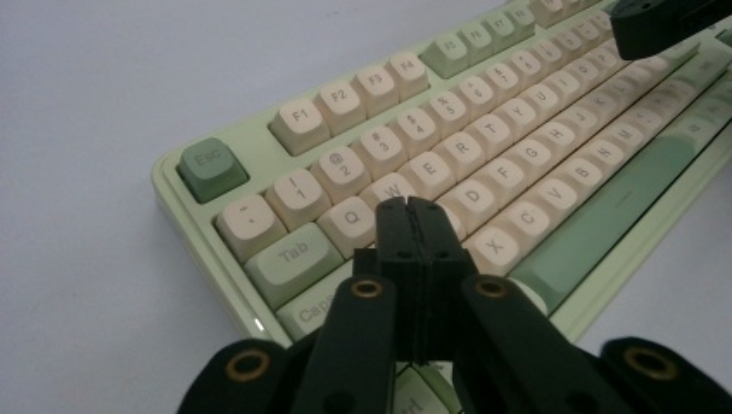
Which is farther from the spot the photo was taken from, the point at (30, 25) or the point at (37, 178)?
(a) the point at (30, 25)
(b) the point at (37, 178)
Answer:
(a)
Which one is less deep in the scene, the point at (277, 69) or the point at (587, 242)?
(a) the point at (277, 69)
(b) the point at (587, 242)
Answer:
(b)
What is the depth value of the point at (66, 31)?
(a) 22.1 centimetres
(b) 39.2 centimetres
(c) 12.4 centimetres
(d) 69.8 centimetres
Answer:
(a)
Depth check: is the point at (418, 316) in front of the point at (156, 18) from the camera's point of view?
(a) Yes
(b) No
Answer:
(a)
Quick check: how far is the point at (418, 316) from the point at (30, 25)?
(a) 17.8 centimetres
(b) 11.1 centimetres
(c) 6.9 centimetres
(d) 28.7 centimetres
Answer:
(d)
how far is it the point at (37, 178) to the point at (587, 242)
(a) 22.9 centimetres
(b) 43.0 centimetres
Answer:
(a)
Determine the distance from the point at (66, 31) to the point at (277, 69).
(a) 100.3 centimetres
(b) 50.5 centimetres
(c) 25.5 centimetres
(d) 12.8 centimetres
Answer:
(d)
